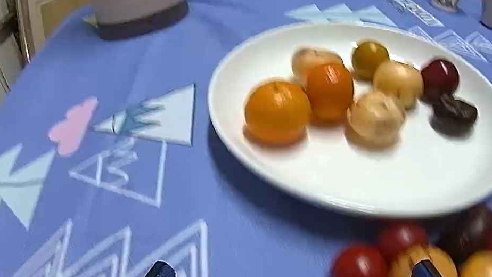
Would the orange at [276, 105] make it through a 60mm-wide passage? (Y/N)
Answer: Y
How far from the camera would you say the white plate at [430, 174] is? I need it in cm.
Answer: Approx. 22.9cm
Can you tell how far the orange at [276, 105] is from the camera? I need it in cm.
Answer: Approx. 21.7cm
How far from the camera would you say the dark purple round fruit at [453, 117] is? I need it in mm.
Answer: Approx. 245mm
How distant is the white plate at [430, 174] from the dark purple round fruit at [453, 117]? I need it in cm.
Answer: Approx. 5.9cm
